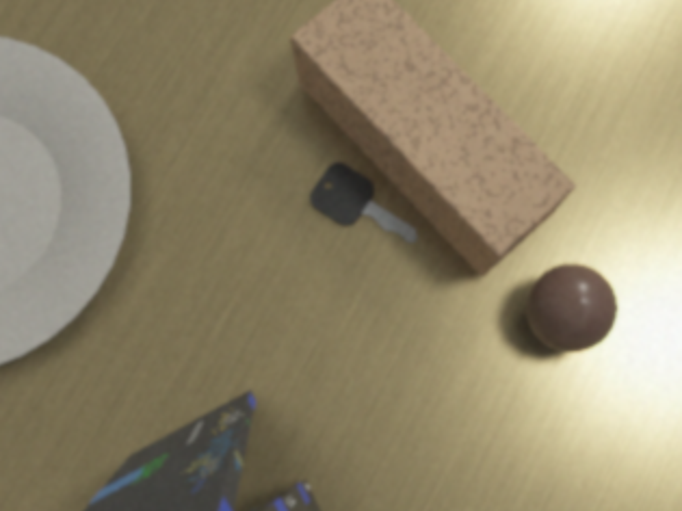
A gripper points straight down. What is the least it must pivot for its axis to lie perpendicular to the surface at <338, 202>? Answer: ~0 deg
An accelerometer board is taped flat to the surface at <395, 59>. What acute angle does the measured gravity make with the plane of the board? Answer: ~90 deg
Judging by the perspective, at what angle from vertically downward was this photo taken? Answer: ~12 deg
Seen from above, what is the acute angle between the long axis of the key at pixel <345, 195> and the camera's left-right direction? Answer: ~34 deg
